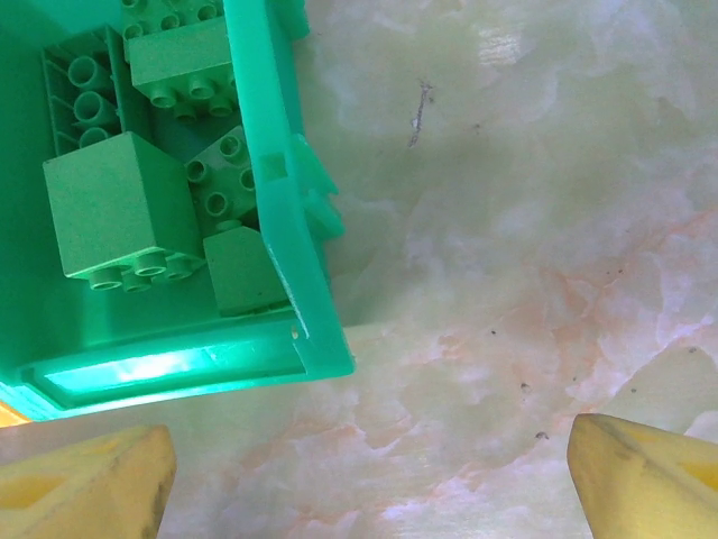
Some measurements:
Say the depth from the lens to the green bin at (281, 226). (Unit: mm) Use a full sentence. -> The green bin at (281, 226) is at a depth of 103 millimetres.
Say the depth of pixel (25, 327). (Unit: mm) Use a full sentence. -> Pixel (25, 327) is at a depth of 151 millimetres.
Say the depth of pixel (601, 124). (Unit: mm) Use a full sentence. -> Pixel (601, 124) is at a depth of 169 millimetres.
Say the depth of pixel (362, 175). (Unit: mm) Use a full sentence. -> Pixel (362, 175) is at a depth of 182 millimetres.
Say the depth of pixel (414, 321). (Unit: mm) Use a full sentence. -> Pixel (414, 321) is at a depth of 173 millimetres.
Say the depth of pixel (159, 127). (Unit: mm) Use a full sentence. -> Pixel (159, 127) is at a depth of 193 millimetres.
